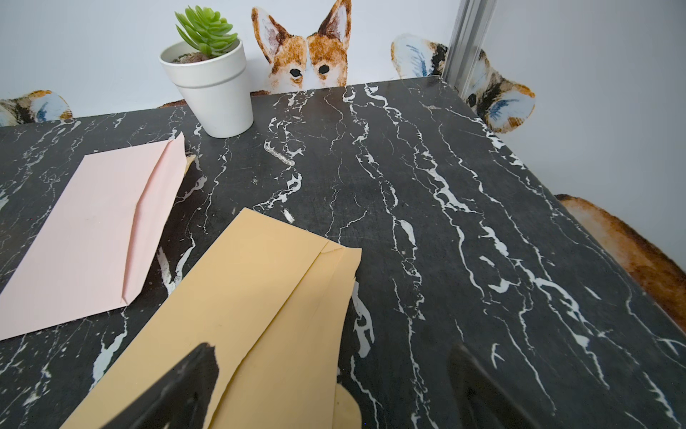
[request] How far must the jaws travel forward to reach the level of the brown envelope near <261, 298>, in mm? Use a full sentence.
[reply] The remaining forward travel before the fingers are even with the brown envelope near <261, 298> is 74 mm.
[request] Determine whether the gripper is lined up with the brown envelope near <261, 298> to a tolerance of 30 mm.
[reply] No
